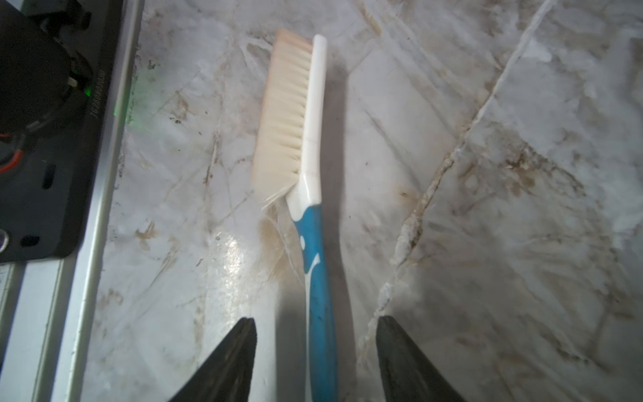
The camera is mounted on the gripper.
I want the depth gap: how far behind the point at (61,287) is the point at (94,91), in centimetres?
Around 2.2 cm.

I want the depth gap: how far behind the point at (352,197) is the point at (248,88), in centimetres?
Around 2.3 cm.

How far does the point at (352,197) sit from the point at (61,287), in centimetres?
Around 17.1 cm.

